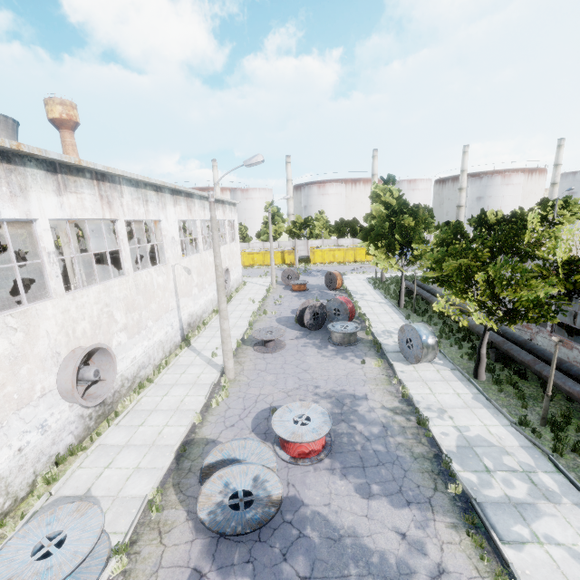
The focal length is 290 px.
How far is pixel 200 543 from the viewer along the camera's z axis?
280 inches

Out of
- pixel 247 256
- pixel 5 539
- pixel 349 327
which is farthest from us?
pixel 247 256

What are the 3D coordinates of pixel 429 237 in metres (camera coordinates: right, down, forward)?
(26.38, -9.88, 55.00)

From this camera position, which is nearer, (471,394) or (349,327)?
(471,394)

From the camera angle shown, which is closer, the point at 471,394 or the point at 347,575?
the point at 347,575

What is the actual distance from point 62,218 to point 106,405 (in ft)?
24.6

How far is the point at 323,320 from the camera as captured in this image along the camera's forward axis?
67.5 feet

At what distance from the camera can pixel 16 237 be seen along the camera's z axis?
2383 cm

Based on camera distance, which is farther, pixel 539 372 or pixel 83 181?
pixel 539 372

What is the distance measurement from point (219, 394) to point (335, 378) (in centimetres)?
552

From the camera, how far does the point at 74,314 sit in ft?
34.5

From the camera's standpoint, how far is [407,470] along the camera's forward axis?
885cm

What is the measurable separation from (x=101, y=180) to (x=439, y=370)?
58.1 ft

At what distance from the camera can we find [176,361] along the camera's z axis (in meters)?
16.8

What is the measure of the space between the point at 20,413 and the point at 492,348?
19493mm

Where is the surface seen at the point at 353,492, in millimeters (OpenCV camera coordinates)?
(1814, 5751, 8234)

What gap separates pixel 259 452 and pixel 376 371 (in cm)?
860

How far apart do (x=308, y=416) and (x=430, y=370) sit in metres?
7.70

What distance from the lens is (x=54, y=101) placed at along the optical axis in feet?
256

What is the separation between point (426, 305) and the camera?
81.0 ft

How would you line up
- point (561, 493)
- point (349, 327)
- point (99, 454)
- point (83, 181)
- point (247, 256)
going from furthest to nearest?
1. point (247, 256)
2. point (349, 327)
3. point (83, 181)
4. point (99, 454)
5. point (561, 493)

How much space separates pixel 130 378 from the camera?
44.6 feet

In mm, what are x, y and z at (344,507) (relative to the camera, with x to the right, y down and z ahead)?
(1481, 5862, 7832)
